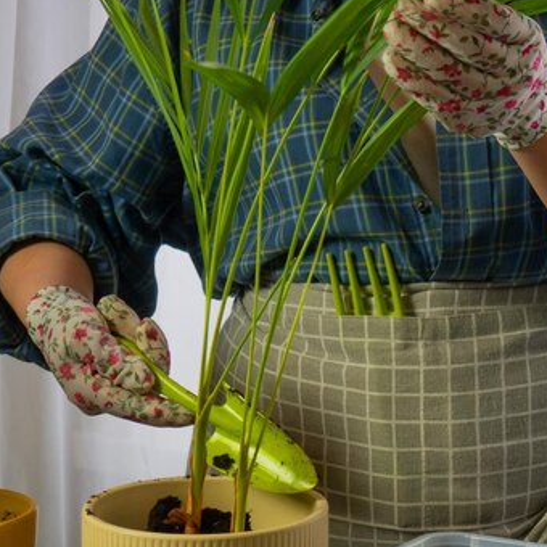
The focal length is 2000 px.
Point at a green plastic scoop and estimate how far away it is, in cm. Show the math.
Location: (229, 428)
Endpoints: (118, 338), (311, 488)
Span in the image = √((311 − 118)² + (488 − 338)²) = 244 px
Real span ≈ 21.0 cm
Distance = focal length × real span ÷ span in the image = 2000 × 21.0 ÷ 244 = 172.1 cm
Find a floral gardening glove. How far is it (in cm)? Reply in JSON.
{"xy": [475, 65], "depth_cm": 149.8}
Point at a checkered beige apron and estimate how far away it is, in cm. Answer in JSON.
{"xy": [493, 415], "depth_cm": 192.3}
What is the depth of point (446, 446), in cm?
191.6
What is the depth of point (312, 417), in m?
1.963
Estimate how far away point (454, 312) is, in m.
1.948
